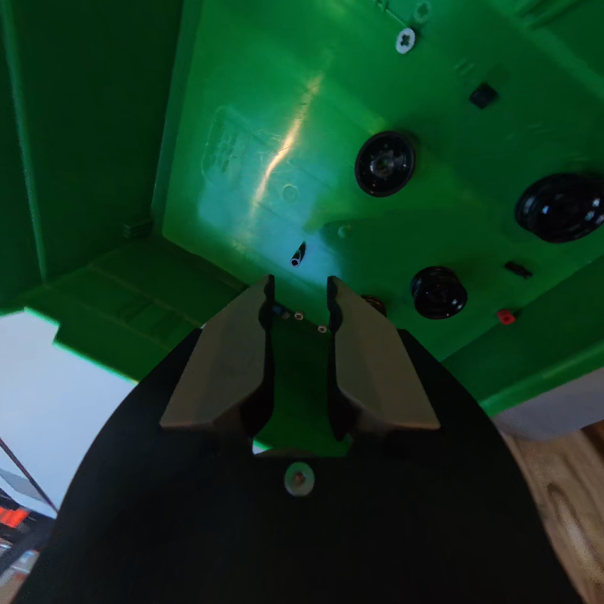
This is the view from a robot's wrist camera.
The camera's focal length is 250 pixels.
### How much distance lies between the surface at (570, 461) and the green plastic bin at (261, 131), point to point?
Best guess: 76.4 cm.

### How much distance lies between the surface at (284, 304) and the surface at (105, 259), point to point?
Best guess: 13.1 cm.

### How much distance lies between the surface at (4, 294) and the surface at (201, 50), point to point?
Best guess: 16.2 cm.

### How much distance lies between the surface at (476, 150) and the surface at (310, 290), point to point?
Best guess: 13.1 cm.

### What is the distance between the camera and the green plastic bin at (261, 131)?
14.9 cm or so.

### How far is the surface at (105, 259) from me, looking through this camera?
About 17.5 cm from the camera.

